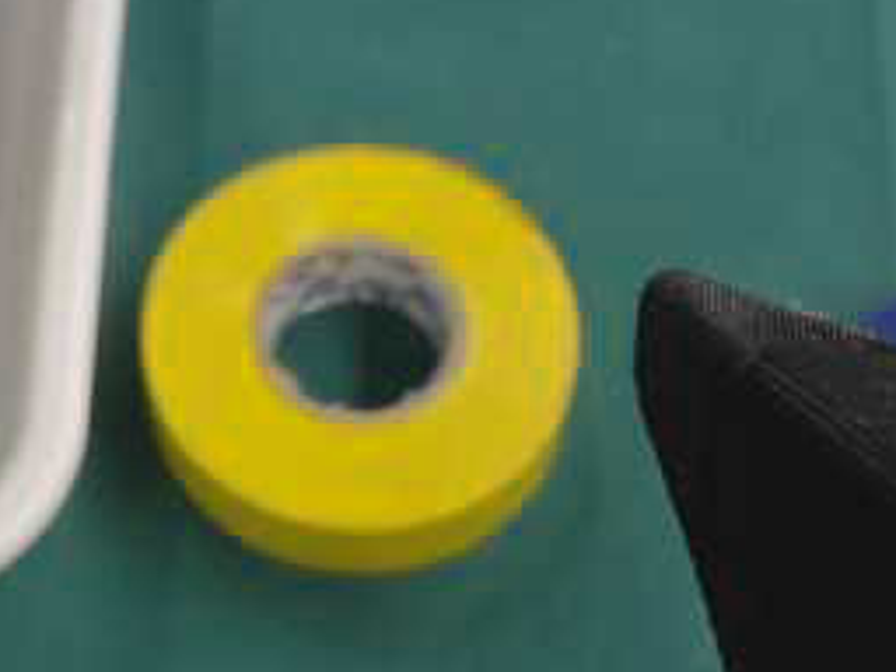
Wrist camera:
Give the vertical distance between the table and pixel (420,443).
1.8 centimeters

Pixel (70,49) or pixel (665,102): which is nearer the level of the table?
pixel (665,102)

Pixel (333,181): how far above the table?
1.7 centimeters

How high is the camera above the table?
35.3 centimeters

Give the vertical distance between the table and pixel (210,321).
1.7 centimeters

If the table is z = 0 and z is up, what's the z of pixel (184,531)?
0.0 centimeters

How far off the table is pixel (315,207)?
1.8 centimeters

